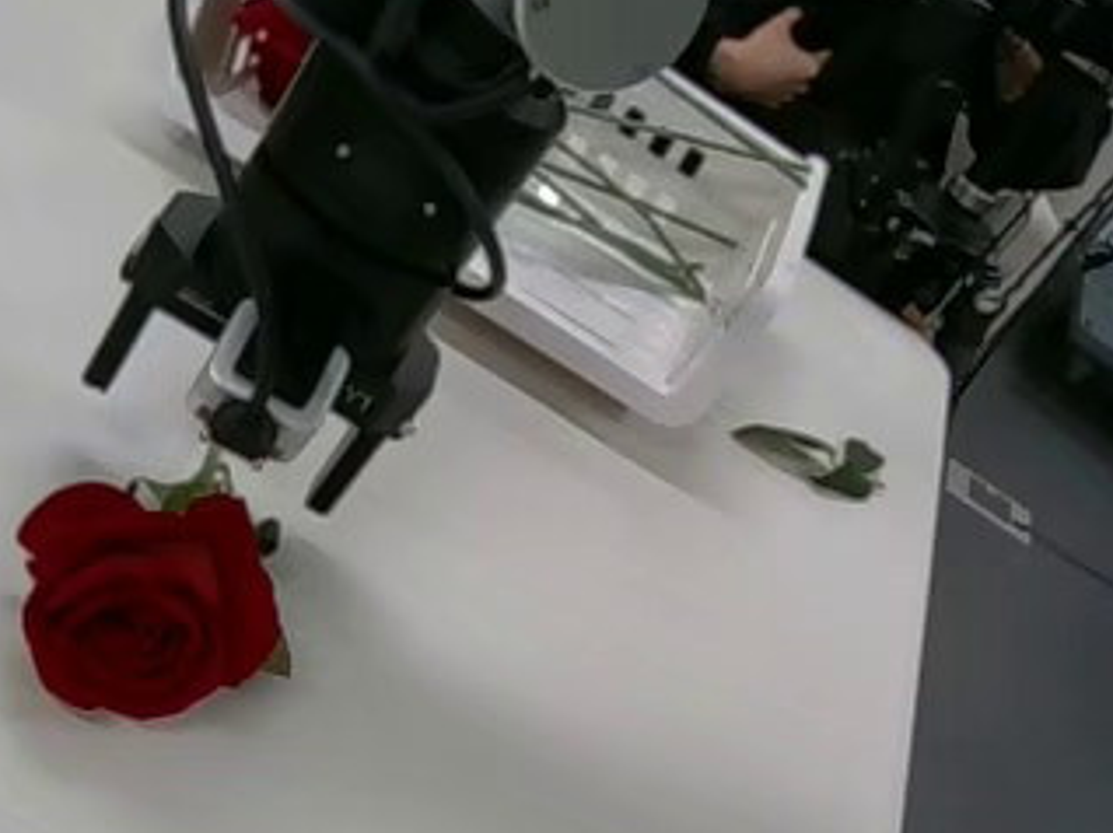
What does the rose measure across (millimeters)? No need to be exact. Number only.
Answer:
82
Which is farther from the spot the photo was taken from, the rose or the box?
Answer:
box
Find the distance between the rose @ (148, 600) and the box @ (649, 271). (Unit: millimeters) No need to be exact. Number only.
Answer:
548
